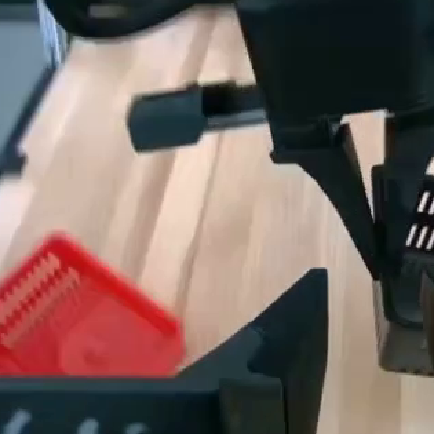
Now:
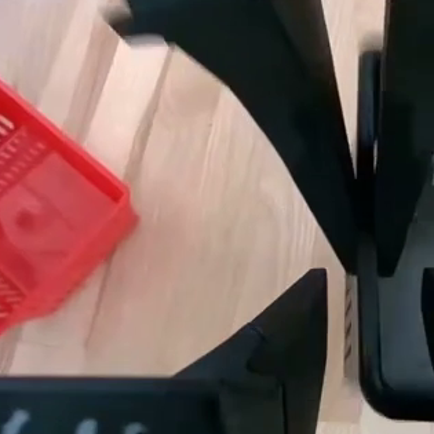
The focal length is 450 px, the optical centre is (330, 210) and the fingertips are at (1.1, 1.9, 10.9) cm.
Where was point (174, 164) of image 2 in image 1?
[214, 296]
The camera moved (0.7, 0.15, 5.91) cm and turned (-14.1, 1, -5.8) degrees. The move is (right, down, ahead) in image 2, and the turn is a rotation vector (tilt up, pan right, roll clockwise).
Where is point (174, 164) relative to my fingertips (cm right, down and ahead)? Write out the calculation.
Match in image 1: (214, 296)
Lens distortion: small
With the camera's turn undone = (214, 296) rotated by (14.1, -1, 5.8) degrees = (205, 172)
Disparity in x = 205 - 174 = 31 px
Pixels from centre = 205 - 330 = -125 px
Depth = (focal length * move right - pixels from centre * move ahead) / disparity = (450 * 0.7 - (-125) * 5.91) / 31 = (315 - (-738.75)) / 31 = 1053.75 / 31 = 34.0 cm
Right of the camera ≈ -11.9 cm
Down from the camera ≈ -3.5 cm
Offset = (right, down, depth) - fingertips = (-11.9, -3.5, 34.0) - (1.1, 1.9, 10.9) = (-13.0, -5.4, 23.1) cm
Between the fingers? no
